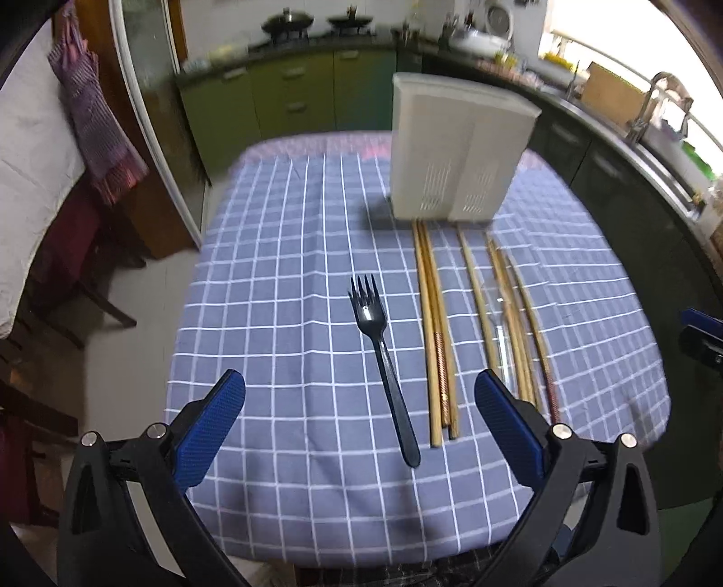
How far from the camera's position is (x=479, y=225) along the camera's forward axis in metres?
0.314

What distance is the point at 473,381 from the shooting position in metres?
0.212

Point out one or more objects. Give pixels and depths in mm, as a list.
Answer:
- blue checked cloth [280, 270]: 276 mm
- white two-compartment utensil holder [457, 149]: 231 mm
- black plastic fork [384, 366]: 219 mm

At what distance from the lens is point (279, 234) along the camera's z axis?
11.97 inches

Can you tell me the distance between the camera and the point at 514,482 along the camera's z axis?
162 millimetres

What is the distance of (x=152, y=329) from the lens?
101.5 cm

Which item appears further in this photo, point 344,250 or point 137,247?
point 137,247

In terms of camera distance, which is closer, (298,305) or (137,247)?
(298,305)

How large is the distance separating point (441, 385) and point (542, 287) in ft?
0.563

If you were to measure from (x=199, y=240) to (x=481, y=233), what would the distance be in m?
1.297

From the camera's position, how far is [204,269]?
277mm

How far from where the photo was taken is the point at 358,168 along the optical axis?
37.9 centimetres

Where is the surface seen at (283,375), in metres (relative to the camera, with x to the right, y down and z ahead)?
(-0.062, 0.065, 0.216)

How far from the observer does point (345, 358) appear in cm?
22.5

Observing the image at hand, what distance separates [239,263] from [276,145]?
0.282 m

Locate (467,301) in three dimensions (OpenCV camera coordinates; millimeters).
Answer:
(106, 5, 256)

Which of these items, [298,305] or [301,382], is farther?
[298,305]

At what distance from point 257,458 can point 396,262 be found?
0.730 feet
